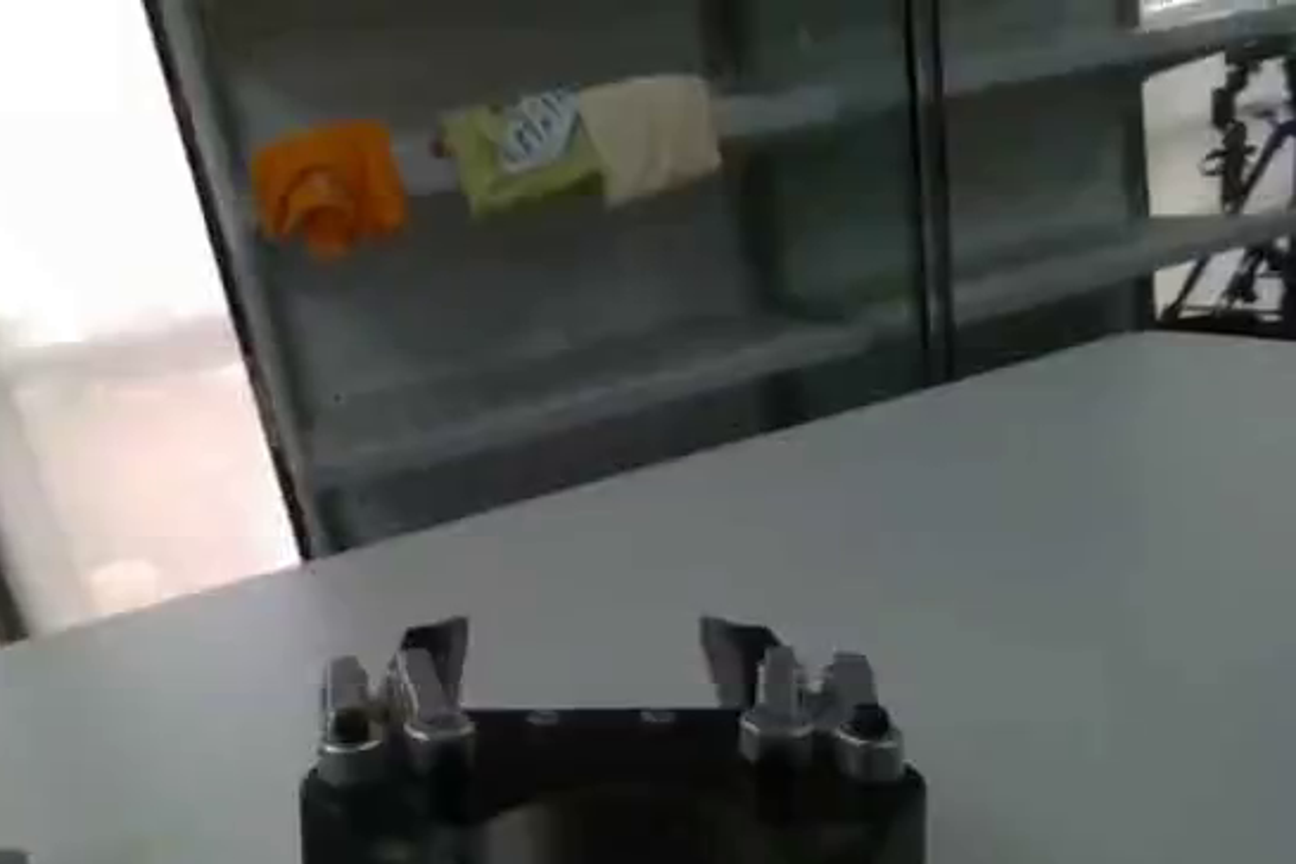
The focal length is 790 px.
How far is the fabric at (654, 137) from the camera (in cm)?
107.2
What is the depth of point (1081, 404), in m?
0.570
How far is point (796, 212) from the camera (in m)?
1.447
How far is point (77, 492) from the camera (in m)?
1.571
